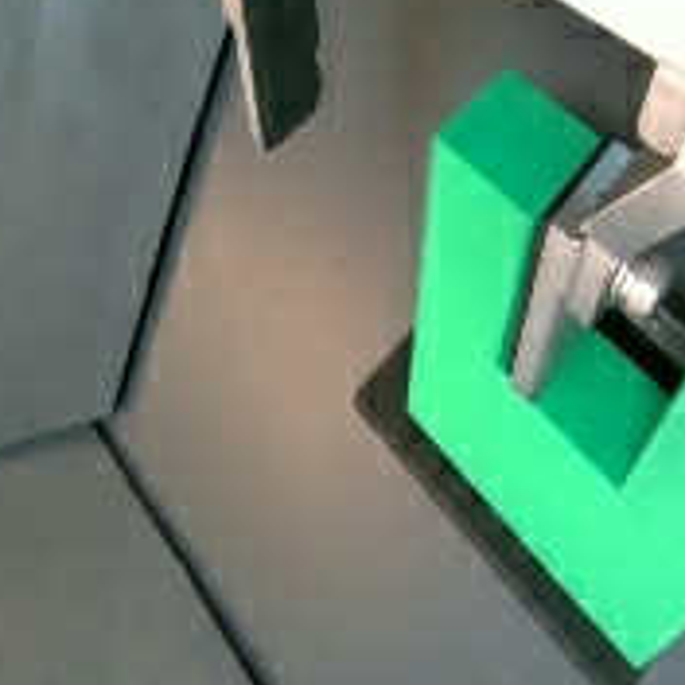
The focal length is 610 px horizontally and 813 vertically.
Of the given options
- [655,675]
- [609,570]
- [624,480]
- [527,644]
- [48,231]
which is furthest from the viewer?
[48,231]

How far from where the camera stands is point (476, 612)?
250 mm

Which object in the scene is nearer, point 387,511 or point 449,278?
point 449,278

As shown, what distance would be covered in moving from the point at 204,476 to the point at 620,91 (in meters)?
0.249

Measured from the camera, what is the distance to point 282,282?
0.298m

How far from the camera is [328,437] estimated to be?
0.945ft

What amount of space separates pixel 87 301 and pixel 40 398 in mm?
58

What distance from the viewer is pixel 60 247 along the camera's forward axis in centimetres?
33.1

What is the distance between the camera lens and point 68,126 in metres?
0.310

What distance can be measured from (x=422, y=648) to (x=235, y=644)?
0.117 meters

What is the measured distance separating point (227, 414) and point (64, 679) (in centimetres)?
13.7

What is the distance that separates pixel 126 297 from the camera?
344 millimetres

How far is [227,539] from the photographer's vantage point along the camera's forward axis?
33.1 cm

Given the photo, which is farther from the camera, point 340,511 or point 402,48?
point 340,511

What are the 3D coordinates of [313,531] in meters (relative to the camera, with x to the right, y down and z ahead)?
(-0.014, 0.069, 0.297)

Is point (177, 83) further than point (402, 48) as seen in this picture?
Yes

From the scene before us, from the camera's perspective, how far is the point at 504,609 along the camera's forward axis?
243mm

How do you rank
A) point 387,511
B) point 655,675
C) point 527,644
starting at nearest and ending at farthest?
point 655,675 < point 527,644 < point 387,511

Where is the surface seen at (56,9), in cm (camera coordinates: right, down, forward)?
(-13.5, -11.8, 29.1)

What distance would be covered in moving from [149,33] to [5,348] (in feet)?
0.526

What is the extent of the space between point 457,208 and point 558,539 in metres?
0.088

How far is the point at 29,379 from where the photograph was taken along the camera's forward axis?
0.358m

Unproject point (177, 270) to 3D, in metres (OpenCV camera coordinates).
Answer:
(-0.091, -0.030, 0.340)
